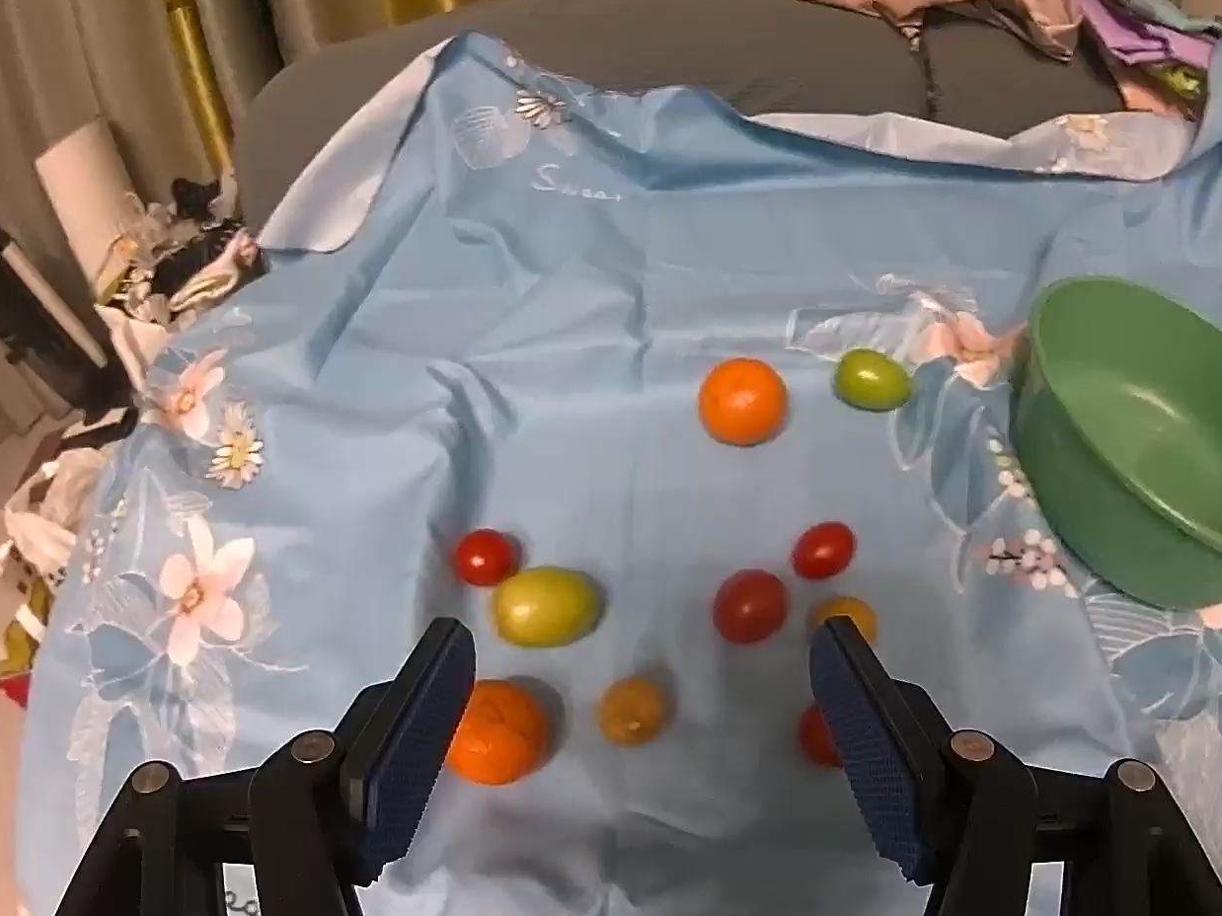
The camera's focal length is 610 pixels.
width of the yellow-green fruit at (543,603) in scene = 2 in.
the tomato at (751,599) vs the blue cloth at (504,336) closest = The tomato.
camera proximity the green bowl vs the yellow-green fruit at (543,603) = The yellow-green fruit.
